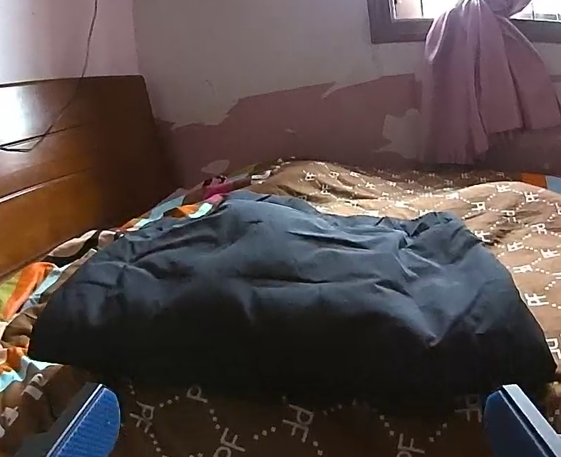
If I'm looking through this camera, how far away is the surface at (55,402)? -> 17.0 in
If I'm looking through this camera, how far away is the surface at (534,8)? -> 47.3 in
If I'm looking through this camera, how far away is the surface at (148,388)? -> 16.7 in
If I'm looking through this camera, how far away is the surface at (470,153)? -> 50.1 in
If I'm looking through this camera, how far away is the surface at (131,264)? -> 19.5 in
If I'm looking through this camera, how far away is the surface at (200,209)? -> 44.6 in
